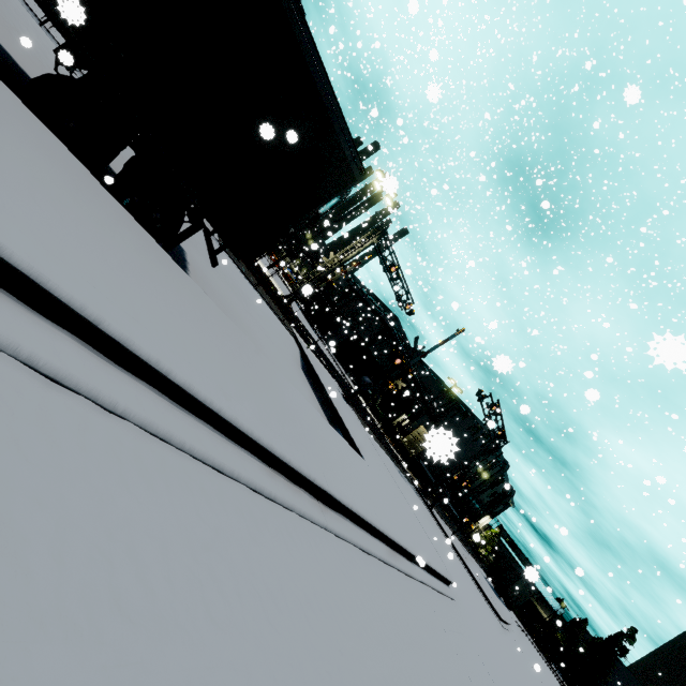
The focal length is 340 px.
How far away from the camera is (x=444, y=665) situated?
5688mm

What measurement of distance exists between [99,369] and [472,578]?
29.1 metres

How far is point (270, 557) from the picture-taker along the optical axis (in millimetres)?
3010

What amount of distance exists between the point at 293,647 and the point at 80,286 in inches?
119

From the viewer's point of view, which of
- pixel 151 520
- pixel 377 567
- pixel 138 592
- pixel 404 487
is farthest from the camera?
pixel 404 487

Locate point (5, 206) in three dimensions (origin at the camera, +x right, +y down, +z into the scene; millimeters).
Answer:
(-2211, -896, 2250)

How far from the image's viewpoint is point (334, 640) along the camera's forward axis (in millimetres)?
3104

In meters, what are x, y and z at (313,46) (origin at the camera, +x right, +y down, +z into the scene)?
(-0.44, -4.40, 5.09)

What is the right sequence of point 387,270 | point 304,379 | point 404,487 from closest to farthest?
point 304,379 → point 404,487 → point 387,270

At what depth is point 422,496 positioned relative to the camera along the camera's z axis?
94.5 feet

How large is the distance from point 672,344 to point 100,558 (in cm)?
258

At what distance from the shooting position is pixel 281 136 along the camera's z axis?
5.51 meters

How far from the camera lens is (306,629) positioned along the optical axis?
2824 millimetres

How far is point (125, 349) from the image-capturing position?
8.39ft

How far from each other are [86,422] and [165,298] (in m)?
2.00

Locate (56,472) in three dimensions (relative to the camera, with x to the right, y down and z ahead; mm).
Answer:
(-1457, 656, 1743)

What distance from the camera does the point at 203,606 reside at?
2035mm

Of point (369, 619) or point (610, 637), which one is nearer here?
point (369, 619)

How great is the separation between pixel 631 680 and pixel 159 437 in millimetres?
116272

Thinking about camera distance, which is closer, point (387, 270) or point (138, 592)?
point (138, 592)

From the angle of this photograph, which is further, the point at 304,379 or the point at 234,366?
the point at 304,379

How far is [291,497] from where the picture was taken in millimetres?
4016

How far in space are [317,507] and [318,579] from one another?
3.58ft
